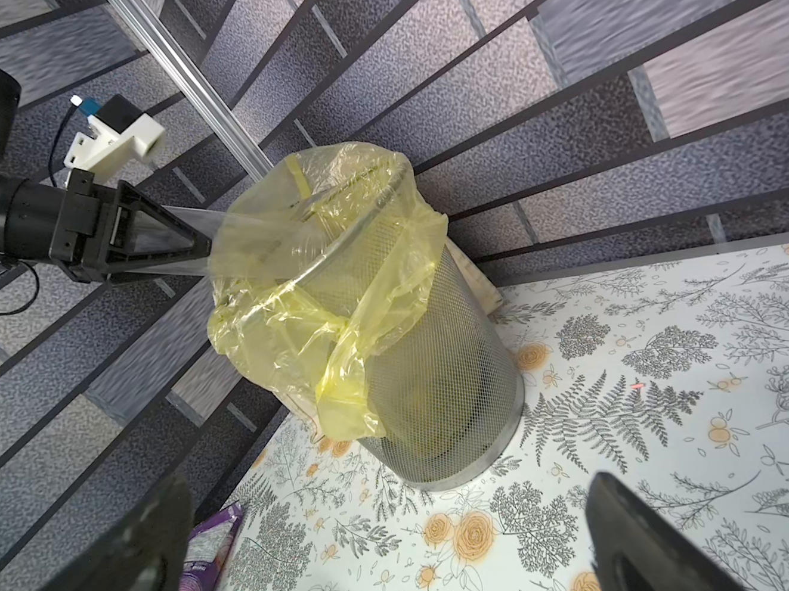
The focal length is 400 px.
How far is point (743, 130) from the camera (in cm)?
38.8
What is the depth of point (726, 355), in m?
0.34
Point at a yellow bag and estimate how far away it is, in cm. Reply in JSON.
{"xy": [300, 331], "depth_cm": 29.6}
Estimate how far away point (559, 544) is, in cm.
31.7
